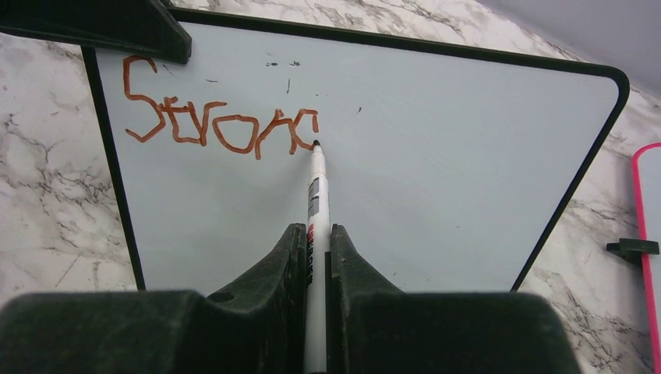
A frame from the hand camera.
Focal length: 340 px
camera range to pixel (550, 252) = 14.0 inches
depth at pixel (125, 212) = 8.5 inches
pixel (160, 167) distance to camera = 7.9 inches
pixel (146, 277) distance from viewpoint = 9.6 inches
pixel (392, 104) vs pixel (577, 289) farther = pixel (577, 289)
